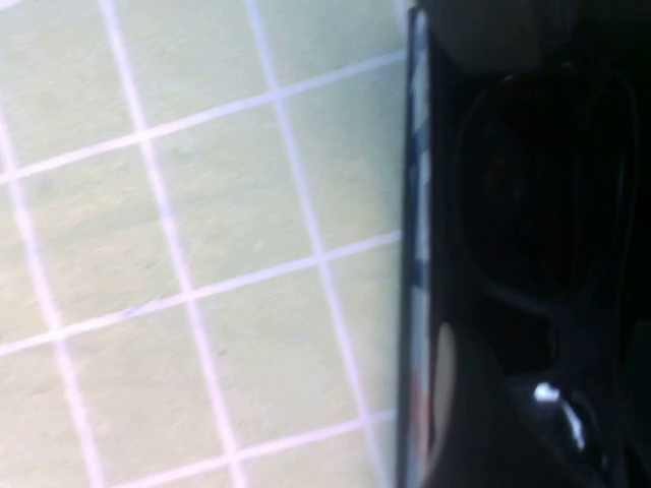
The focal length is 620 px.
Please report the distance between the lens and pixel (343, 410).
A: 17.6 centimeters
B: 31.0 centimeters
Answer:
A
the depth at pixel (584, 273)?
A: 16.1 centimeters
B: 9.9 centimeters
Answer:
A
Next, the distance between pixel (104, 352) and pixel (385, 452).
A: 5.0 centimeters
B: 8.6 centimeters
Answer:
B
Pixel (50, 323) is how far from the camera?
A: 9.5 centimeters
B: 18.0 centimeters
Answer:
B
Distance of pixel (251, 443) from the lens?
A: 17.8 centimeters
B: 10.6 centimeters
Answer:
A
